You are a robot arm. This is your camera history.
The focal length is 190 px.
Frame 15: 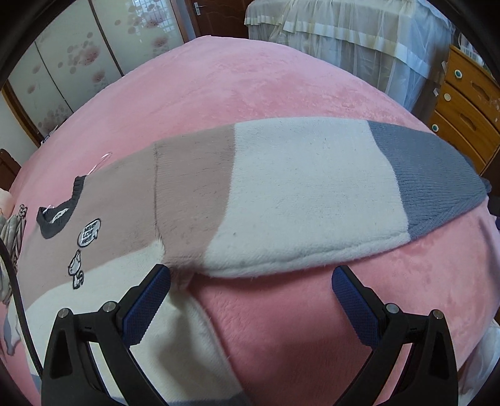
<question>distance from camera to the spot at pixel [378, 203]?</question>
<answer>10.4 cm</answer>
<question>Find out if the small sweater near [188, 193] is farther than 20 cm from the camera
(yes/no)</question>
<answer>no</answer>
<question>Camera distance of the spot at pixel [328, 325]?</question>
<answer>8.7 cm</answer>
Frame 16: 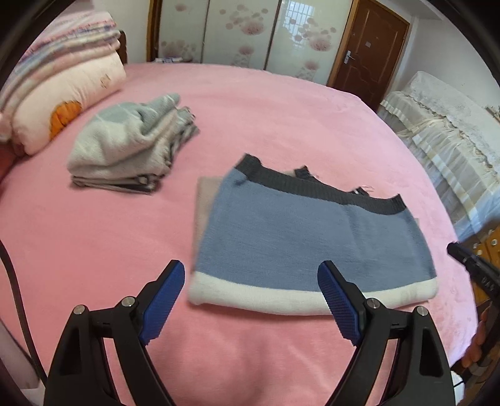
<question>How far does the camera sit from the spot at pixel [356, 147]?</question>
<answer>52.3 cm</answer>
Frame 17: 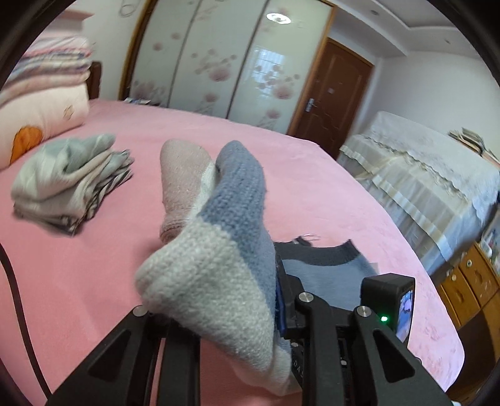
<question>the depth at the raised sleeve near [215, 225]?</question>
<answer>6.3 cm</answer>
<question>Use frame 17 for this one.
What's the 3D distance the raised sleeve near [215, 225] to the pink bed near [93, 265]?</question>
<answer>26.2 cm</answer>
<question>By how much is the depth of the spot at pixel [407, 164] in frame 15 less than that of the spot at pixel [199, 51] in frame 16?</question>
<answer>135.8 cm</answer>
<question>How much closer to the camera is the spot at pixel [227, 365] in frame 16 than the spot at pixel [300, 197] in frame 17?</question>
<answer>36.8 cm</answer>
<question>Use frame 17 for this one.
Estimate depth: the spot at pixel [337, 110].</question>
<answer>234.2 cm</answer>
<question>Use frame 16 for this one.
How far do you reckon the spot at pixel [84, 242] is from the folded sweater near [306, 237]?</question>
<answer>34.4 cm</answer>
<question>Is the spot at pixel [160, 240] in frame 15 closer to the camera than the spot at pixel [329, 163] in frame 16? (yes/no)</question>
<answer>yes</answer>
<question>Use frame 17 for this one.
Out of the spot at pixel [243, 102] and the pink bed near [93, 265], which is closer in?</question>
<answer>the pink bed near [93, 265]</answer>
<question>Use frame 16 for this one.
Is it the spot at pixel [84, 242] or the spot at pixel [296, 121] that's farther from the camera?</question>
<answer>the spot at pixel [296, 121]</answer>
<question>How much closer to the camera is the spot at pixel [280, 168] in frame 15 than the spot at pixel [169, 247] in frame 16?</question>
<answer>12.2 cm</answer>
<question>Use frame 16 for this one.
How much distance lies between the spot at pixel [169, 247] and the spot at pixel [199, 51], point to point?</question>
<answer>218.3 cm</answer>
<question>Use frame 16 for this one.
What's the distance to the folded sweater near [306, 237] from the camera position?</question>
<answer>26.6 cm</answer>
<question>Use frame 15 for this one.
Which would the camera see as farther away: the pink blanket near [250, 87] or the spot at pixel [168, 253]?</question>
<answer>the pink blanket near [250, 87]</answer>
